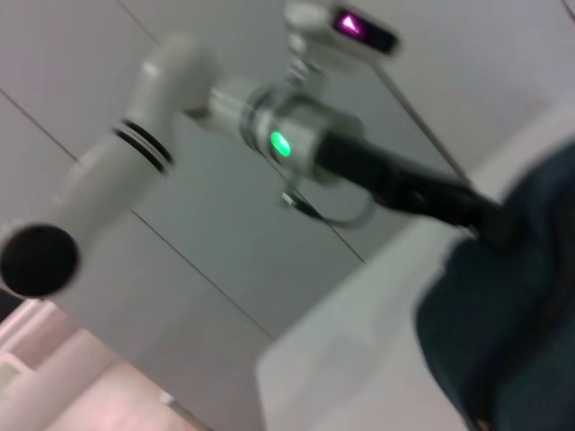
How far is point (192, 408) from me, looking through this camera? Report lengths in m. Number only.
1.57
How far does the camera sit from point (75, 52)? Report lengths in m. Number only.
1.22
How much distance separates the camera from point (242, 306)? Report lengths in m. Number only.
1.45
From where the camera is, is point (342, 250) the more distant one compared to point (340, 388)?
yes
